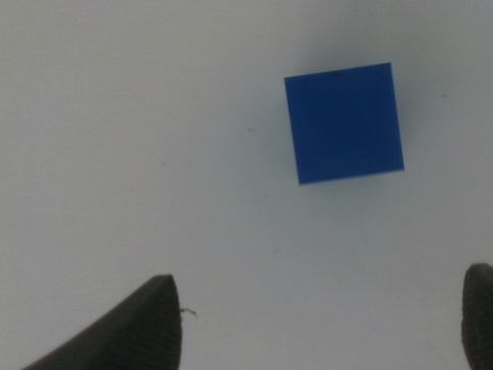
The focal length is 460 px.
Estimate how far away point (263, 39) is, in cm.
26.6
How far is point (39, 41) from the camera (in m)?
0.27
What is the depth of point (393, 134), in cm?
21.7
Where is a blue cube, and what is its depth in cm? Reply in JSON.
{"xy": [341, 101], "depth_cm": 21.6}
